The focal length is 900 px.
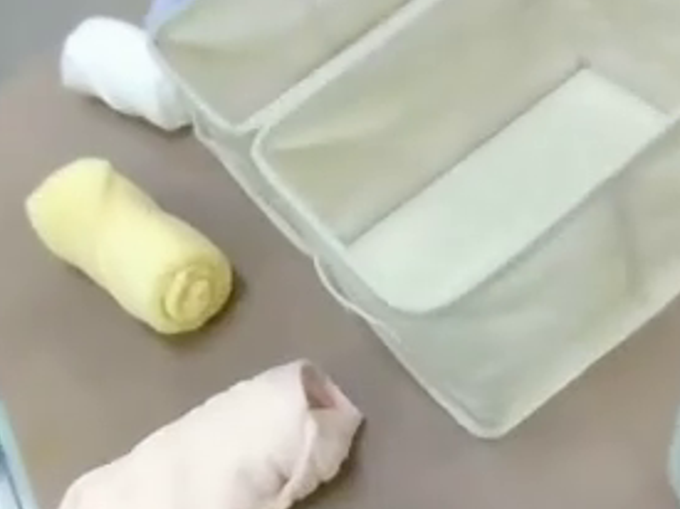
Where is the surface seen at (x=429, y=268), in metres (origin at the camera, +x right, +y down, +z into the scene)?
(0.065, 0.010, 0.658)

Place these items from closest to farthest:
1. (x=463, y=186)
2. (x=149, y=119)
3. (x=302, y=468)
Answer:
(x=302, y=468)
(x=463, y=186)
(x=149, y=119)

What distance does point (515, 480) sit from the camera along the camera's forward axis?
1.746 feet

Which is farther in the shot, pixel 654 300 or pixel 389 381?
pixel 389 381

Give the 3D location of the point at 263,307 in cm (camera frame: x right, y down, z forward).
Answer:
(-6.0, 4.1, 70.0)

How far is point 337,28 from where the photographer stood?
83.6cm

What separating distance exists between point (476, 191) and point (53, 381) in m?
0.391

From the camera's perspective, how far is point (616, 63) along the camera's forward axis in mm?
664

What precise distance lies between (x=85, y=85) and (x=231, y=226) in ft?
0.991

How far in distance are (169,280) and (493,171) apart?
0.858 feet

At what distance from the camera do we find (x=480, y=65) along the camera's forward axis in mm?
666

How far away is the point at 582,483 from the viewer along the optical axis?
514 millimetres

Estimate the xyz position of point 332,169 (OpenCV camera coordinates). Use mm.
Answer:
(-5, -62, 649)

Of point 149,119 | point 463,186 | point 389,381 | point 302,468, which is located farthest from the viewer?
point 149,119

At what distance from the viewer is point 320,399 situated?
59.3 centimetres

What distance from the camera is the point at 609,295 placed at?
0.519 meters

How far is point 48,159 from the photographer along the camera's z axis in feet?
3.157

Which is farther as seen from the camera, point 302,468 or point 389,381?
point 389,381

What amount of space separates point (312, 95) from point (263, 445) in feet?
0.780

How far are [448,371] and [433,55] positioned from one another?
0.814 feet

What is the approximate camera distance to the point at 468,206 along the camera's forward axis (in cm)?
67.9

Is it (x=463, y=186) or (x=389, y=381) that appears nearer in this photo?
(x=389, y=381)

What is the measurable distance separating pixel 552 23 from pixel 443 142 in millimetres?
127
